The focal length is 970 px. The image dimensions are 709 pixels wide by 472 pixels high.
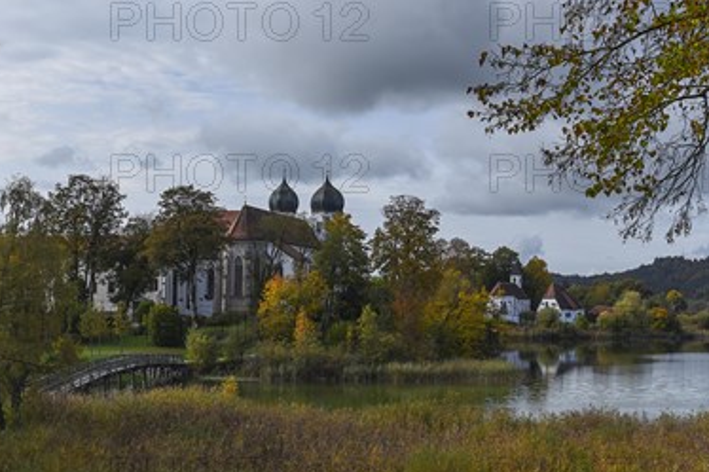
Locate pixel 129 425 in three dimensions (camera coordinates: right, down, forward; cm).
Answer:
(-514, 434, 2188)

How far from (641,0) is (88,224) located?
62214 millimetres

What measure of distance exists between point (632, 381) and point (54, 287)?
3442 cm

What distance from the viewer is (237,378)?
176 feet

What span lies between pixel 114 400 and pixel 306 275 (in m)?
37.5

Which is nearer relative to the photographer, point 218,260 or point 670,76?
point 670,76

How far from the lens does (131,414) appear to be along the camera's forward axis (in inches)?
947

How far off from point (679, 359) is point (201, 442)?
58.8 metres

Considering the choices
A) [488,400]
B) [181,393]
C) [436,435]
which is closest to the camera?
[436,435]

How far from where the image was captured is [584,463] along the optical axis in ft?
51.4

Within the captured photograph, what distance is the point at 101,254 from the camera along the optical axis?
69.2 m

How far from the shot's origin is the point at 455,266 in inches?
3040

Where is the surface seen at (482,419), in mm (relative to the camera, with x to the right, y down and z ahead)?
(3039, 4388, 23325)

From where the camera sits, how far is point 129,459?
16.1 m

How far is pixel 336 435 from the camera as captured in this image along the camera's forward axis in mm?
20169

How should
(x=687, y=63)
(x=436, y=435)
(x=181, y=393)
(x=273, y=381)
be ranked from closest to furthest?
(x=687, y=63) → (x=436, y=435) → (x=181, y=393) → (x=273, y=381)

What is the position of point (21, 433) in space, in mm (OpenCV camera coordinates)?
(-7275, 4316, 20767)

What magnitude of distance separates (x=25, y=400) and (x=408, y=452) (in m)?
13.0

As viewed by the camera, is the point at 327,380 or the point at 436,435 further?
the point at 327,380

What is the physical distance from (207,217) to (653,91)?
64.4 m

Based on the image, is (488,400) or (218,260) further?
(218,260)

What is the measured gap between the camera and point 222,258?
76.3 metres

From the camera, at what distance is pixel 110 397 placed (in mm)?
30961
